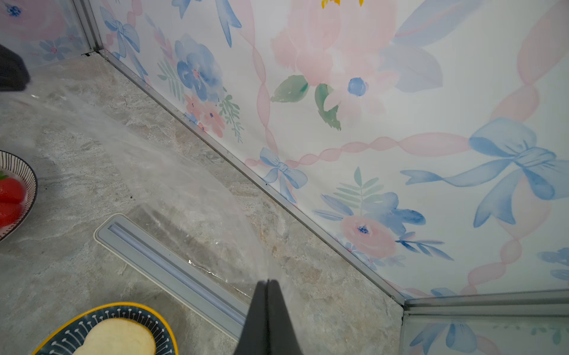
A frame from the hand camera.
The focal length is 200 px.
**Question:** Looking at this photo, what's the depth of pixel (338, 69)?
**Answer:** about 33.7 centimeters

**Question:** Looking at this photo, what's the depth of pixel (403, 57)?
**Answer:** about 28.5 centimeters

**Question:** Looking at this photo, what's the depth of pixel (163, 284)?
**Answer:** about 38.8 centimeters

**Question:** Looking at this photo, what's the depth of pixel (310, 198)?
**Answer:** about 55.5 centimeters

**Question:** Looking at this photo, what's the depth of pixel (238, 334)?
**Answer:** about 39.5 centimeters

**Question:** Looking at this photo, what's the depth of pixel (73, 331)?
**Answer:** about 29.8 centimeters

